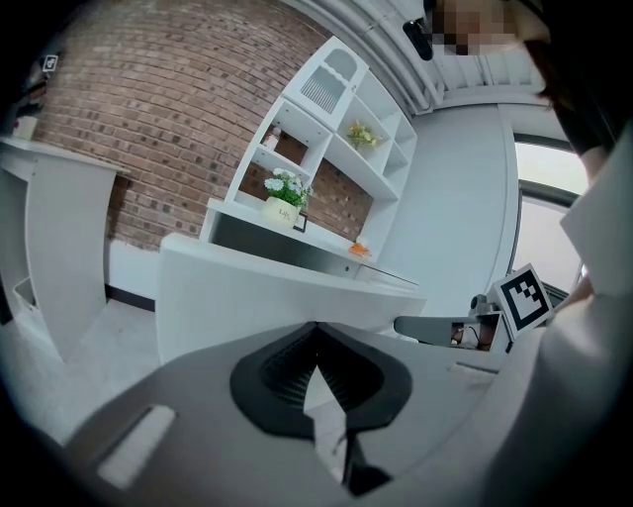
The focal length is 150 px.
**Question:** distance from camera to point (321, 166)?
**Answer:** The camera is 964 mm from point (321, 166).

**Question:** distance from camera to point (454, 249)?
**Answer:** The camera is 871 mm from point (454, 249).

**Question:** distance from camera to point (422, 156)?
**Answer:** The camera is 1182 mm from point (422, 156).

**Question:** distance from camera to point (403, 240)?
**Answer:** The camera is 1199 mm from point (403, 240).

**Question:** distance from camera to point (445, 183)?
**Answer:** The camera is 986 mm from point (445, 183).

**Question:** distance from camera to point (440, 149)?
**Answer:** The camera is 1040 mm from point (440, 149).

